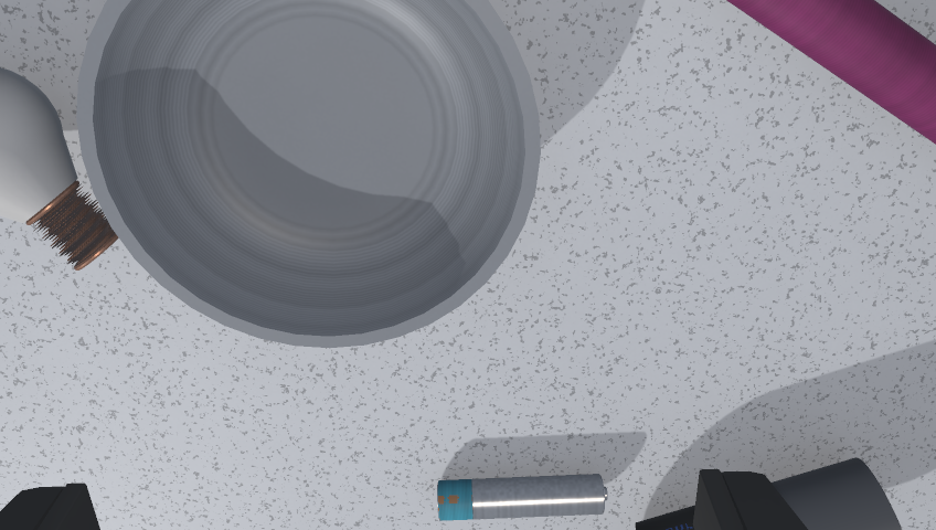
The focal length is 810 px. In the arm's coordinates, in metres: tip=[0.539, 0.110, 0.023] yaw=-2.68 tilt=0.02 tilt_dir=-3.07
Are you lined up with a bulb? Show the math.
Bulb: at (44, 175)
Where the gripper would land: (425, 168)
Gap right in the image ≈ -0.075 m
Gap up in the image ≈ 0.007 m
Image right, in the arm's axes = (cos(yaw), sin(yaw)) = (cos(-2.68), sin(-2.68)) = (-0.895, -0.445)
Image up, in the arm's axes = (-sin(yaw), cos(yaw)) = (0.445, -0.895)
Move = gap right * image right + gap up * image up = -0.075 * (-0.895, -0.445) + 0.007 * (0.445, -0.895) = (0.070, 0.027) m
Goal = tip + move = (0.539, 0.110) + (0.070, 0.027) = (0.609, 0.137) m
Length of the move = sqrt(0.070^2 + 0.027^2) = 0.075 m
Lined up (within 0.02 m)? 0.075 >= 0.02, so no
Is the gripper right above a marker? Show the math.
Marker: at (861, 51)
Where the gripper would land: (425, 168)
Gap right in the image ≈ 0.085 m
Gap up in the image ≈ 0.025 m
Image right, in the arm's axes = (cos(yaw), sin(yaw)) = (cos(-2.68), sin(-2.68)) = (-0.895, -0.445)
Image up, in the arm's axes = (-sin(yaw), cos(yaw)) = (0.445, -0.895)
Move = gap right * image right + gap up * image up = 0.085 * (-0.895, -0.445) + 0.025 * (0.445, -0.895) = (-0.065, -0.060) m
Goal = tip + move = (0.539, 0.110) + (-0.065, -0.060) = (0.474, 0.050) m
Length of the move = sqrt((-0.065)^2 + (-0.060)^2) = 0.088 m
Lined up (within 0.02 m)? 0.088 >= 0.02, so no
